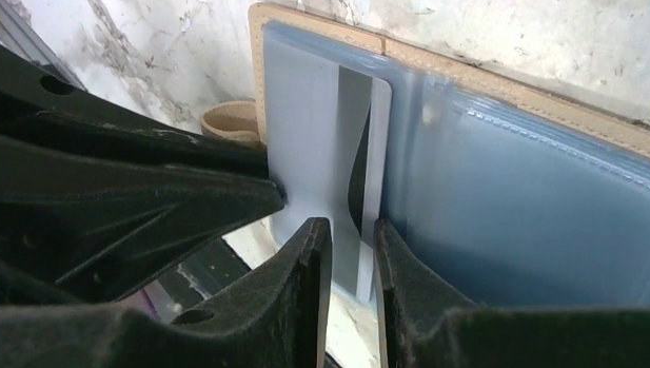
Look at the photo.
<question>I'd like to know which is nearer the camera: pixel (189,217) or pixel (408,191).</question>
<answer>Looking at pixel (189,217) and pixel (408,191), the camera sits closer to pixel (408,191).</answer>
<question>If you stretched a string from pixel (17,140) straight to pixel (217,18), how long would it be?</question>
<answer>Pixel (217,18) lies at a distance from pixel (17,140) of about 0.085 m.</answer>
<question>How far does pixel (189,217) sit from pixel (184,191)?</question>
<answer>Pixel (184,191) and pixel (189,217) are 0.016 m apart.</answer>
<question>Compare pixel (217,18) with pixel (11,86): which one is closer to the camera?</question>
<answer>Between pixel (217,18) and pixel (11,86), the one closer to the camera is pixel (11,86).</answer>
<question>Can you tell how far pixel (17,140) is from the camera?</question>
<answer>Pixel (17,140) lies at roughly 0.148 m from the camera.</answer>
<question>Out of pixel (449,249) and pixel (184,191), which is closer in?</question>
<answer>Comparing how far pixel (449,249) and pixel (184,191) are from the camera, the nearer is pixel (449,249).</answer>
